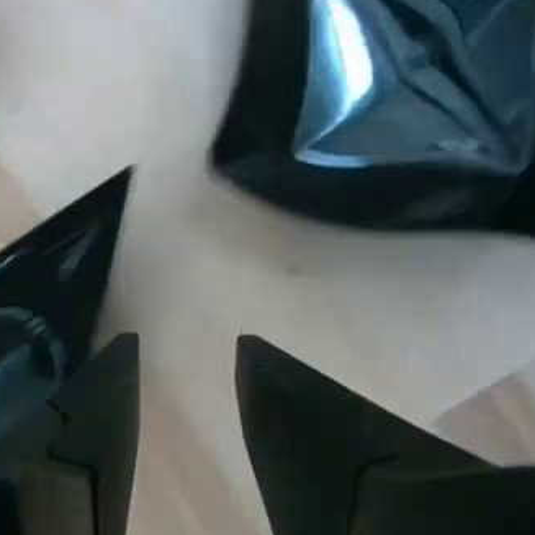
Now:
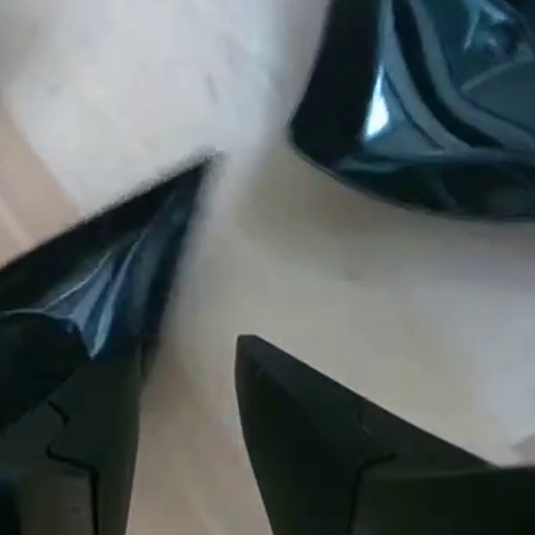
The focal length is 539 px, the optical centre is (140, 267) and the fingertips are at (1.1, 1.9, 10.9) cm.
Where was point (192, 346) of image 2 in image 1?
[158, 345]
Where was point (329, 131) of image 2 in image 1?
[257, 143]
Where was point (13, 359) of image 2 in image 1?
out of view
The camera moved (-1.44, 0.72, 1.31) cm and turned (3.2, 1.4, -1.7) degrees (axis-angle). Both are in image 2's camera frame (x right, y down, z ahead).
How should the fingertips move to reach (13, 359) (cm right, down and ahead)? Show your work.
Same point in image 1: out of view, so can't triangulate
Estimated depth ≈ 11.5 cm
Right of the camera = (x − centre x) × depth / focal length = (13 − 140) × 11.5 / 539 = -2.7 cm
Down from the camera = (y − centre y) × depth / focal length = (359 − 267) × 11.5 / 539 = 2.0 cm
Offset = (right, down, depth) − fingertips = (-2.7, 2.0, 11.5) − (1.1, 1.9, 10.9) = (-3.8, 0.1, 0.6) cm
Between the fingers? maybe
